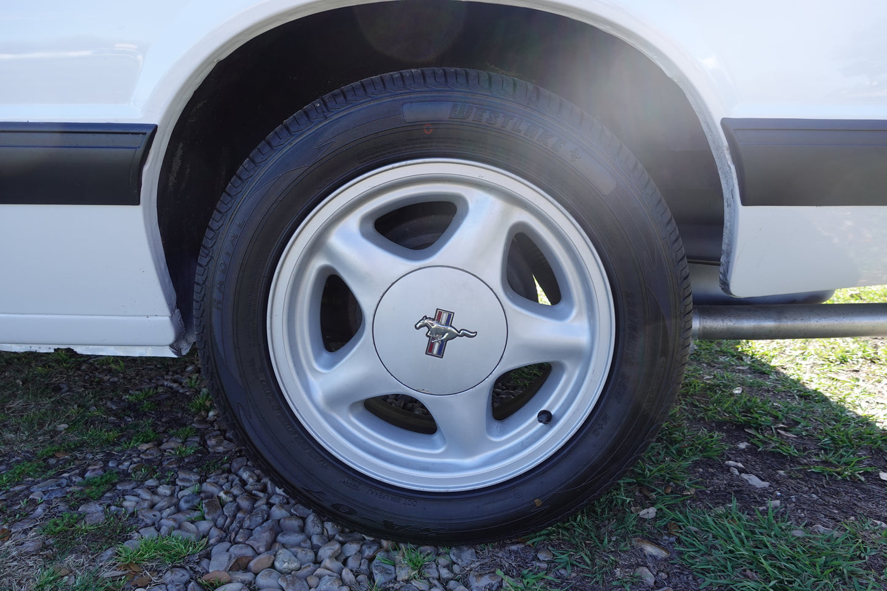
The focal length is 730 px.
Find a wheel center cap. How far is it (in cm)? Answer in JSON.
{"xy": [440, 331], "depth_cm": 91.2}
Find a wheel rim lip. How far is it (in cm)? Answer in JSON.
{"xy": [362, 428], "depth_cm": 96.9}
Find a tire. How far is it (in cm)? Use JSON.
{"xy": [444, 306], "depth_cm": 90.9}
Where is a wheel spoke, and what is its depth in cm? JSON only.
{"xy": [364, 261], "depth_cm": 91.0}
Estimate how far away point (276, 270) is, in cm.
89.5
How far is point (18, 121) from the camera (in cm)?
84.1
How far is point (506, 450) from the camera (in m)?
0.96
